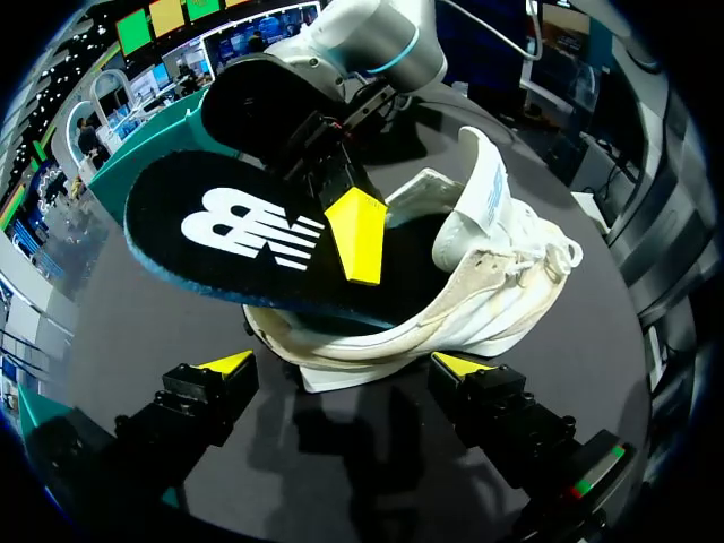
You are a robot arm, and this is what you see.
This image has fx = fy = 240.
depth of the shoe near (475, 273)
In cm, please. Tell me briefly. Estimated at 9.9 centimeters.
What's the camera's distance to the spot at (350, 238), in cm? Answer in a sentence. The spot at (350, 238) sits about 9.7 centimeters away.
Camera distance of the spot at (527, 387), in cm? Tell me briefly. 15.0 centimeters from the camera.
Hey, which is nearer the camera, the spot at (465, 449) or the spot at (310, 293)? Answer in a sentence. The spot at (310, 293) is nearer the lens.
